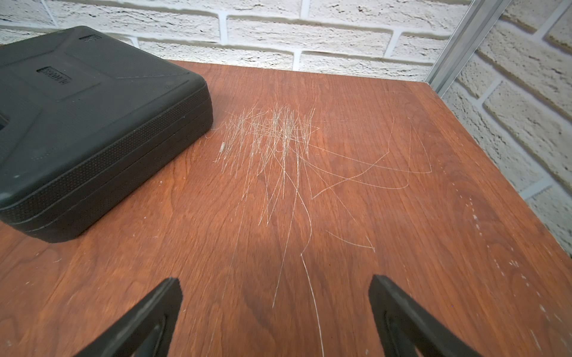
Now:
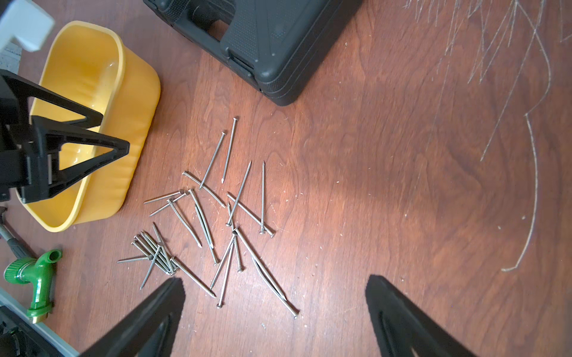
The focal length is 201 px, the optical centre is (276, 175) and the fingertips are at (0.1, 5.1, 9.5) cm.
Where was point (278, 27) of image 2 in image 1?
[38, 150]
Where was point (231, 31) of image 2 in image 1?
out of view
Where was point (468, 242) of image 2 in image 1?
out of view
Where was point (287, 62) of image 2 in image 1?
[40, 187]
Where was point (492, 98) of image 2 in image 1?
[276, 238]
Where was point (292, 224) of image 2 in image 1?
out of view
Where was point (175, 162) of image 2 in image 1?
out of view
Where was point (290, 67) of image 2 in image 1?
[49, 194]
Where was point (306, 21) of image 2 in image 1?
[83, 151]
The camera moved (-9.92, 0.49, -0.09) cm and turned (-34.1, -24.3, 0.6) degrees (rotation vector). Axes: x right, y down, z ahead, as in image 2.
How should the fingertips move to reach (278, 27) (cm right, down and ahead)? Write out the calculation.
Same point in image 1: (38, 150)
Lens distortion: small
Corrected for the turn = (38, 150) rotated by (34.1, 24.3, -0.6) degrees = (150, 37)
Disparity in x = 150 − 278 = -128 px
Pixels from centre = 150 − 276 = -126 px
Depth = (focal length × move right − pixels from centre × move ahead) / disparity = (201 × (-9.92) − (-126) × (-0.09)) / (-128) = (-1993.92 − 11.34) / (-128) = -2005.26 / (-128) = 15.7 cm
Right of the camera ≈ 0.2 cm
Down from the camera ≈ -10.8 cm
Offset = (right, down, depth) − fingertips = (0.2, -10.8, 15.7) − (0.1, 5.1, 9.5) = (0.1, -15.9, 6.2) cm
Is that point where the fingertips would close? no
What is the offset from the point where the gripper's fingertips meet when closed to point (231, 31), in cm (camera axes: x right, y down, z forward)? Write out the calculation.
Same point in image 1: out of view, so can't triangulate
Depth by eye ≈ 17.1 cm
Right of the camera ≈ -3.8 cm
Down from the camera ≈ -11.4 cm
Offset = (right, down, depth) − fingertips = (-3.8, -11.4, 17.1) − (0.1, 5.1, 9.5) = (-3.9, -16.5, 7.6) cm
Is that point where the fingertips would close? no
